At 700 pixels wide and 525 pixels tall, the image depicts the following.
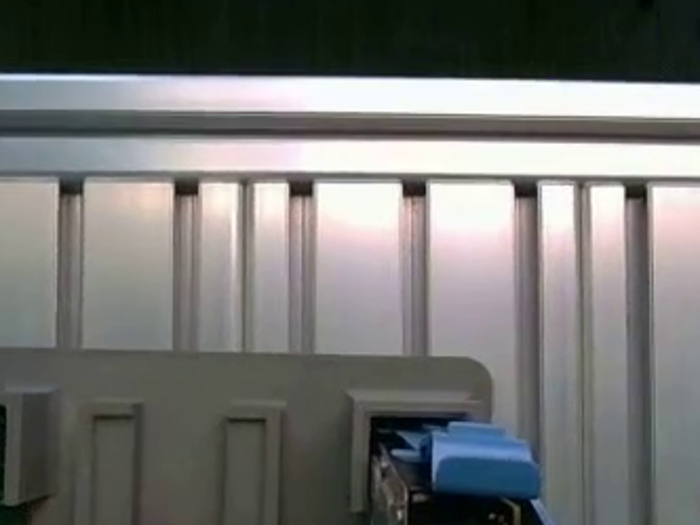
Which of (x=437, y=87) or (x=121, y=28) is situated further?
(x=121, y=28)

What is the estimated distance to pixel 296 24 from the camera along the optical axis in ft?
3.78

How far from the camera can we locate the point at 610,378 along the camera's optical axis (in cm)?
28.7

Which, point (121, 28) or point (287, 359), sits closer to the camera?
point (287, 359)

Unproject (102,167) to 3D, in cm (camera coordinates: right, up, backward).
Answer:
(-8.5, 3.2, -29.9)

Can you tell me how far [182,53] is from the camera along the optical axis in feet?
3.77

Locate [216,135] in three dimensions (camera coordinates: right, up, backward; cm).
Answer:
(-4.6, 4.3, -30.2)

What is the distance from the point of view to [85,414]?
10.65 inches

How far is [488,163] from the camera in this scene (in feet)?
0.98

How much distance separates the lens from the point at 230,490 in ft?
0.88

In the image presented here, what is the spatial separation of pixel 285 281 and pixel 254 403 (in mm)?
45

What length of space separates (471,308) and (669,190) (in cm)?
8.4

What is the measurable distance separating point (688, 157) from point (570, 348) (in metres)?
0.08

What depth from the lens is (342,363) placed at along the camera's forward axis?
28.2cm

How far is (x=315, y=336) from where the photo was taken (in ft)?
0.95

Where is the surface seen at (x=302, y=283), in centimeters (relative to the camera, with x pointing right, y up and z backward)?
(-1.6, -0.8, -29.4)

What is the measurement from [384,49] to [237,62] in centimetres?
19.6

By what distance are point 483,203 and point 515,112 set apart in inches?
1.34

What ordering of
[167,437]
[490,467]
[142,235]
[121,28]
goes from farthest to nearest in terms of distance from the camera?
[121,28]
[142,235]
[167,437]
[490,467]

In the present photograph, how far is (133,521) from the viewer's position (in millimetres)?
268

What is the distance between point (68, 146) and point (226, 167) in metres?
0.06

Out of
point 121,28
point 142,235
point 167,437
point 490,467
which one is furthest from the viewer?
point 121,28

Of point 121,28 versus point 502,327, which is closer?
point 502,327
